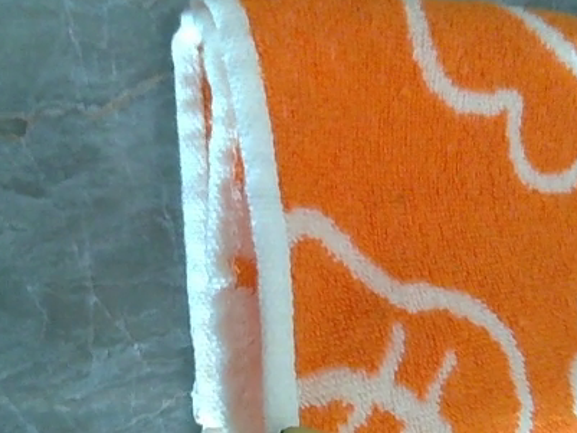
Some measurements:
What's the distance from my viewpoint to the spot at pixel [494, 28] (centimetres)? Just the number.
15.0
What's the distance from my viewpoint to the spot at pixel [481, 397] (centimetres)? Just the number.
12.9
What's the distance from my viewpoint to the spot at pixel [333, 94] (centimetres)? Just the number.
12.9
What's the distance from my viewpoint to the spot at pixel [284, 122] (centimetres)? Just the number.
12.2
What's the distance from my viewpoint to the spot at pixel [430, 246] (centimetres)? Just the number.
13.5
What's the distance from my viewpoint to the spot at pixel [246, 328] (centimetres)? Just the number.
12.7
